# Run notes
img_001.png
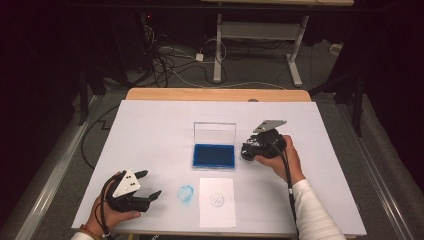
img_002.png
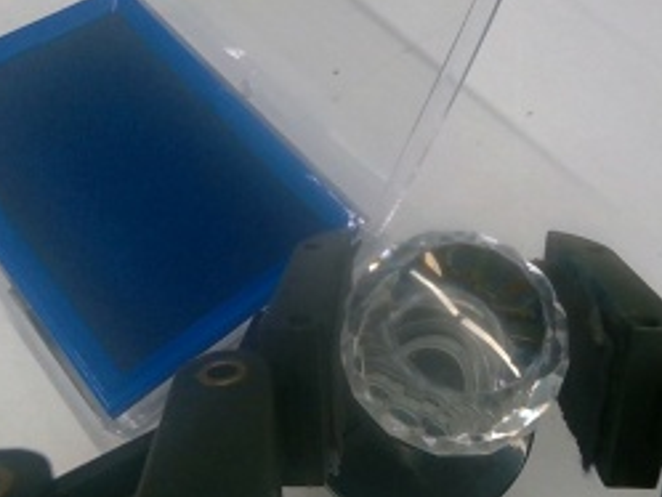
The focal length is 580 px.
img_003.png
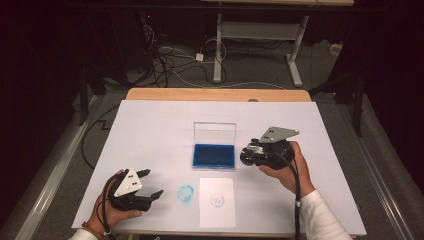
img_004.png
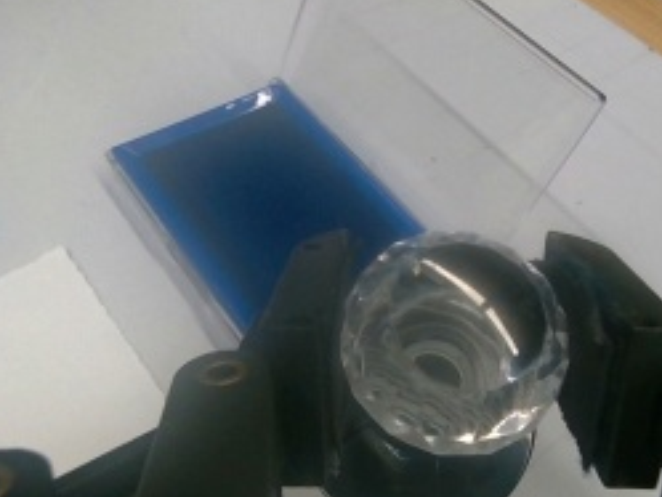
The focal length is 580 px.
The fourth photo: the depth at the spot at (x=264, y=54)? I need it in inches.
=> 12.6 inches
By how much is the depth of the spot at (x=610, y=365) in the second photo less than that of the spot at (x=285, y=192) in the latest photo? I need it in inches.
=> 6.7 inches
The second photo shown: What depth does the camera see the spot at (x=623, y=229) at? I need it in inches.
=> 7.3 inches
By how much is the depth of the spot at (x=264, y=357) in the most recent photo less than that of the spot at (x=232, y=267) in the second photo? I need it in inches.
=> 3.5 inches
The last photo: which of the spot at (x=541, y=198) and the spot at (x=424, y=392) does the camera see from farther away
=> The spot at (x=541, y=198)
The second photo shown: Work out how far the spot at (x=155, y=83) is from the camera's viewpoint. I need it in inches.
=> 7.8 inches
